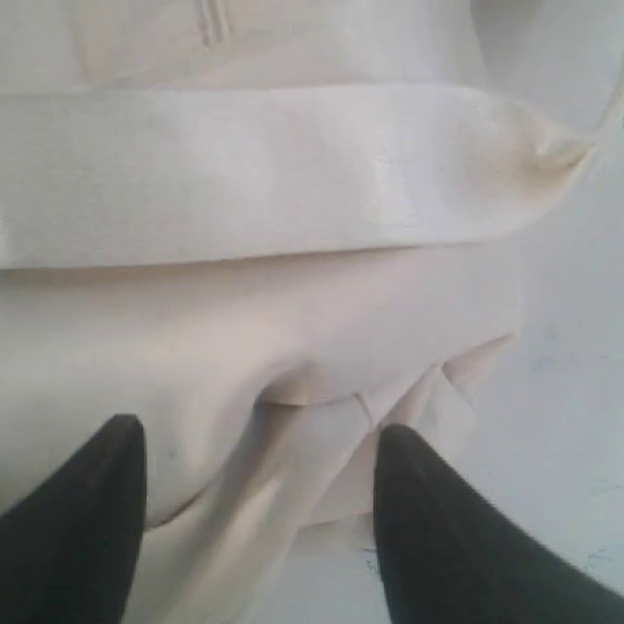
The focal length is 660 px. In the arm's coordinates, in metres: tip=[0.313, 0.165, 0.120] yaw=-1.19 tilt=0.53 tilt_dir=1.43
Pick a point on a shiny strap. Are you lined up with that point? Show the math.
Shiny strap: at (237, 175)
Going straight down, the gripper lands at: (320, 427)
Error right in the picture ≈ -0.016 m
Error up in the picture ≈ 0.055 m
Picture right, in the arm's axes = (cos(yaw), sin(yaw)) = (cos(-1.19), sin(-1.19)) = (0.372, -0.928)
Picture up, in the arm's axes = (-sin(yaw), cos(yaw)) = (0.928, 0.372)
Move = error right * picture right + error up * picture up = -0.016 * (0.372, -0.928) + 0.055 * (0.928, 0.372) = (0.045, 0.035) m
Target = tip + move = (0.313, 0.165) + (0.045, 0.035) = (0.358, 0.200) m
Distance to move = sqrt(0.045^2 + 0.035^2) = 0.057 m
Lined up (within 0.02 m)? 0.057 >= 0.02, so no
